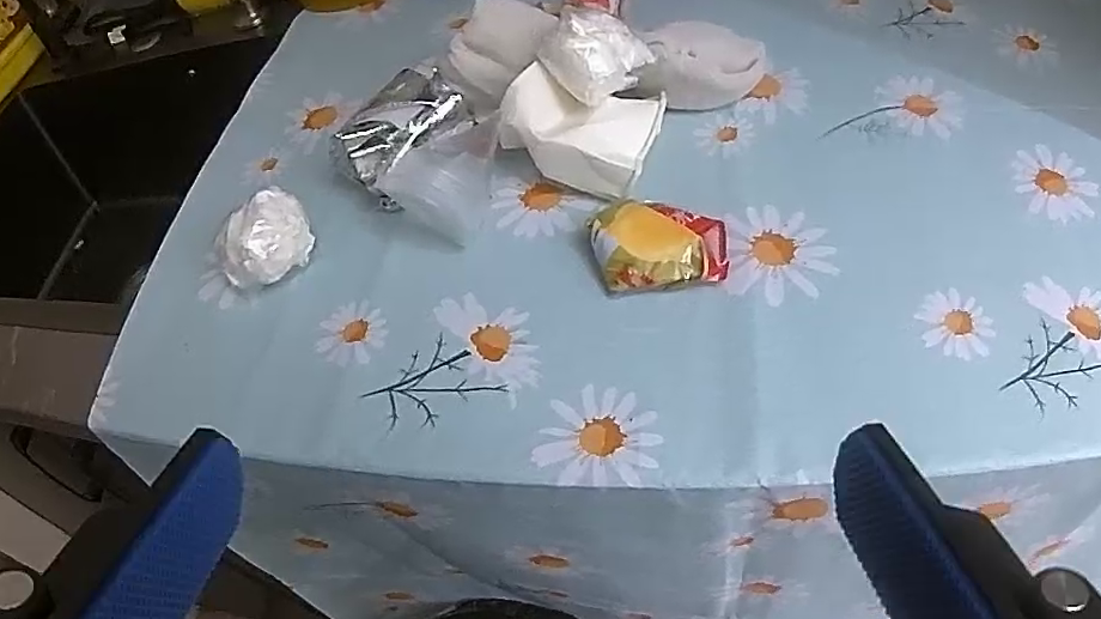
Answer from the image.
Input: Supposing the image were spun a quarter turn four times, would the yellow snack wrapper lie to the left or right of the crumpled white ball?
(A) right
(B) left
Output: A
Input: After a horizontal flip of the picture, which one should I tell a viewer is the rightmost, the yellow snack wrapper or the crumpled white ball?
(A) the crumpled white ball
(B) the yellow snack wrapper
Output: A
